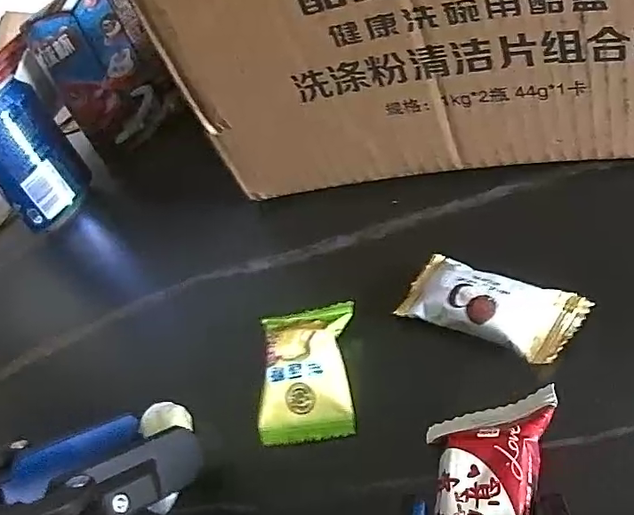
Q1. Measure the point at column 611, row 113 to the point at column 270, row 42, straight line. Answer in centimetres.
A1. 12.3

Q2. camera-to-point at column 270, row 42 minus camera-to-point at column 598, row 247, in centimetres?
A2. 2.9

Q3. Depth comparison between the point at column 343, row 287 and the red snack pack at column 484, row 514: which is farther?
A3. point at column 343, row 287

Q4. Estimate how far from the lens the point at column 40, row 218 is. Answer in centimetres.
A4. 37.0

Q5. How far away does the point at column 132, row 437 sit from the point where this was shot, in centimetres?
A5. 17.7

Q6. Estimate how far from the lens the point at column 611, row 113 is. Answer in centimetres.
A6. 16.8

